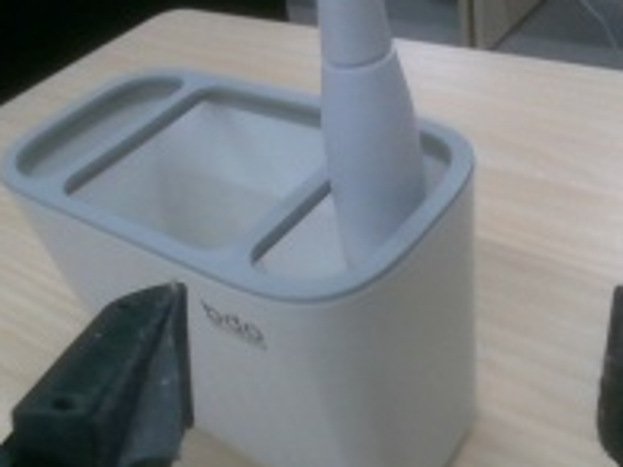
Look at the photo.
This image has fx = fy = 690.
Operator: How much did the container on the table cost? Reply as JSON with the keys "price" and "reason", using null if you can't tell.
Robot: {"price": null, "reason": "The price can't be told from the photo."}
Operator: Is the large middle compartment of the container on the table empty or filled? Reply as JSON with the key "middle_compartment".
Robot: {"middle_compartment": "empty"}
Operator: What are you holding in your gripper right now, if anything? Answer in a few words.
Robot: Nothing; the gripper is open.
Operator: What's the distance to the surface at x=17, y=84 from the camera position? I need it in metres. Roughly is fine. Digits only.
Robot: 1.00
